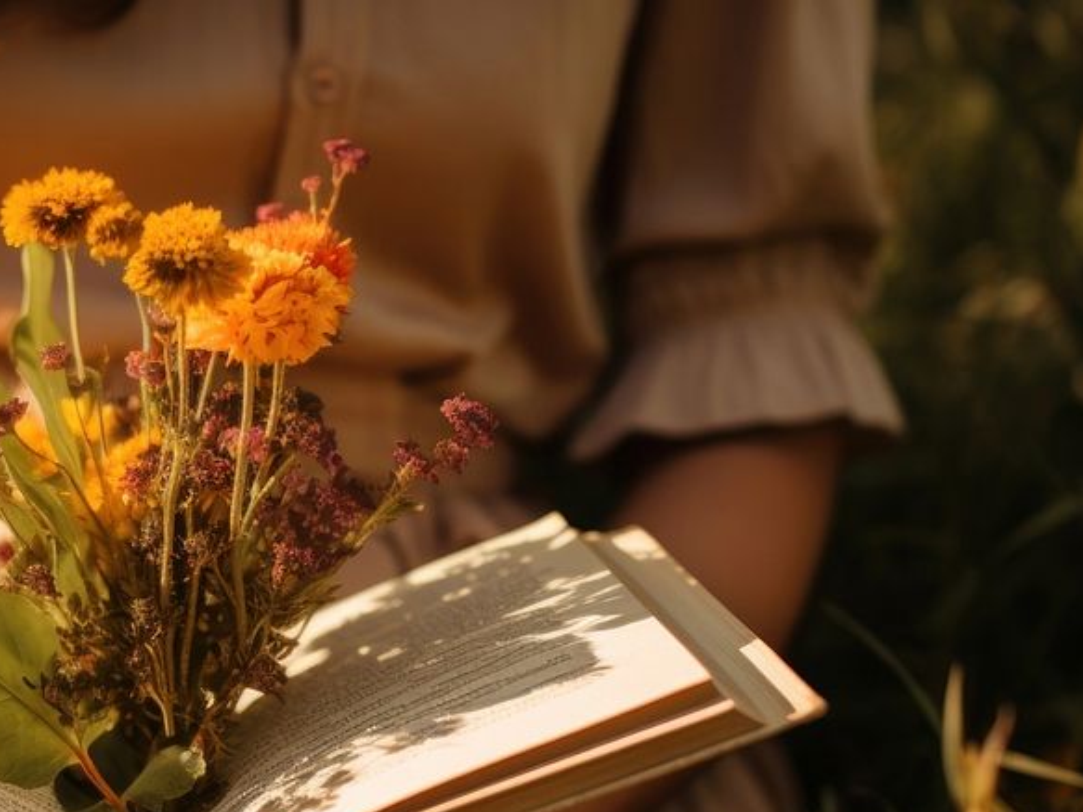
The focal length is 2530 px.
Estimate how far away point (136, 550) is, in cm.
67.0
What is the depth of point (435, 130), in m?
0.830
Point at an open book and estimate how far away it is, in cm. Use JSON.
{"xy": [298, 768], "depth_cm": 66.1}
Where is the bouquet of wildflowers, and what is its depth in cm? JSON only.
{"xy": [138, 497], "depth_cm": 65.7}
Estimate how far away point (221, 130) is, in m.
0.821
